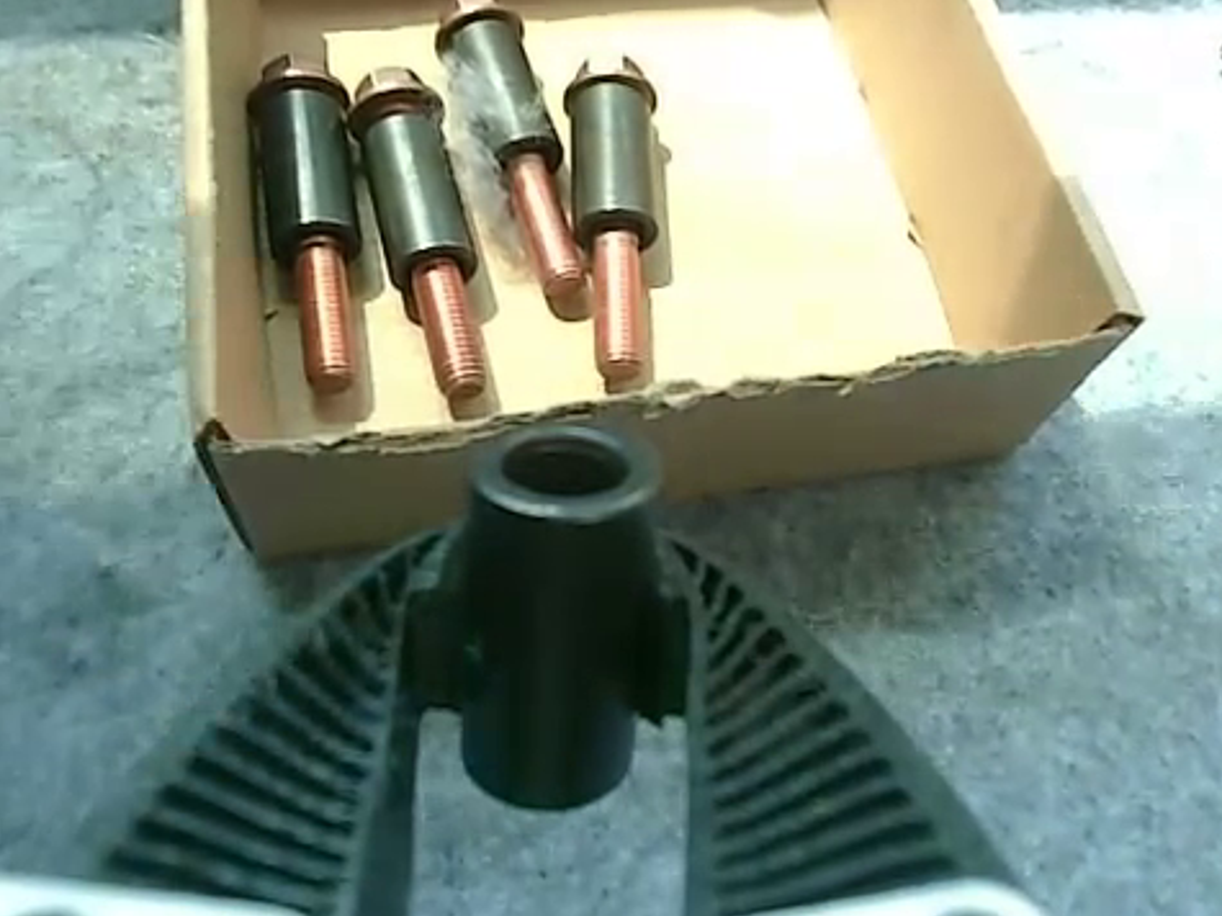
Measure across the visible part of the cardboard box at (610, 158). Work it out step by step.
True size ≈ 15.2 cm
Opposite edges: (186, 166), (1045, 151)
Size in pixels = √((1045 − 186)² + (166 − 151)²) = 859 px
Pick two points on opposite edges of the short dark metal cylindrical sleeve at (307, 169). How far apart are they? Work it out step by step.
True size ≈ 1.8 cm
Opposite edges: (260, 176), (349, 164)
Size in pixels = √((349 − 260)² + (176 − 164)²) = 90 px
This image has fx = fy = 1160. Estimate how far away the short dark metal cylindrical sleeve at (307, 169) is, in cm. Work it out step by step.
Depth = focal length × true size / size in pixels = 1160 × 1.8 / 90 = 23.2 cm
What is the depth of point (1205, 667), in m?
0.22
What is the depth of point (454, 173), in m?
0.24
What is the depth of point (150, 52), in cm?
26.6
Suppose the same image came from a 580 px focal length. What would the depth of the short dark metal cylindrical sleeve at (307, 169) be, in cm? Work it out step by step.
Depth = focal length × true size / size in pixels = 580 × 1.8 / 90 = 11.6 cm
